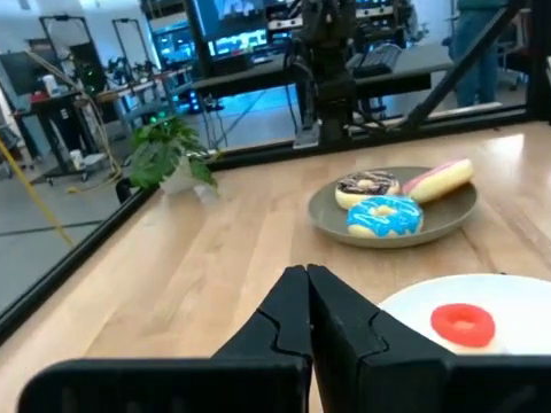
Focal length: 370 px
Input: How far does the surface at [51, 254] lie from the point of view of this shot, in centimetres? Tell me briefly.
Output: From the lens, the surface at [51, 254] is about 261.4 cm away.
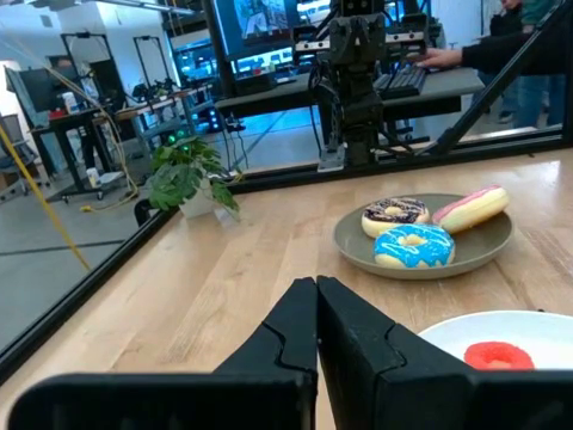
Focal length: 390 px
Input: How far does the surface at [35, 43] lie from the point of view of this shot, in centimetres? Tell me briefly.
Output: From the lens, the surface at [35, 43] is about 451.0 cm away.
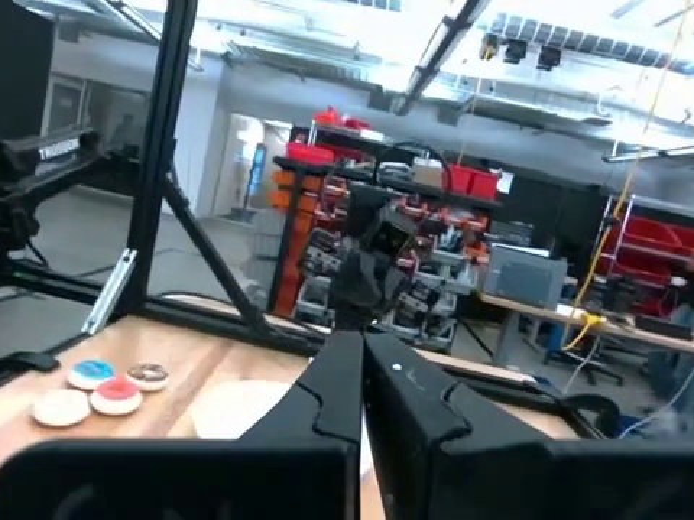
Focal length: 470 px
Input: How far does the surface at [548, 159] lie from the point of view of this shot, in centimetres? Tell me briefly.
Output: From the lens, the surface at [548, 159] is about 462.3 cm away.
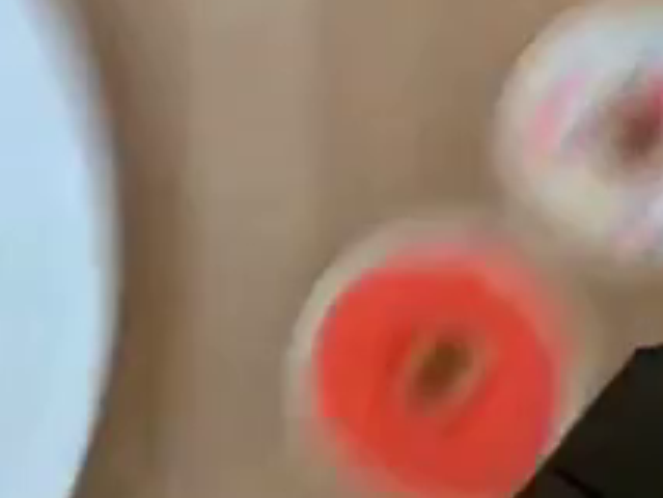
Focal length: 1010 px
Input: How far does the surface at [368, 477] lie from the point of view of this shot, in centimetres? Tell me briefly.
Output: From the lens, the surface at [368, 477] is about 17.4 cm away.
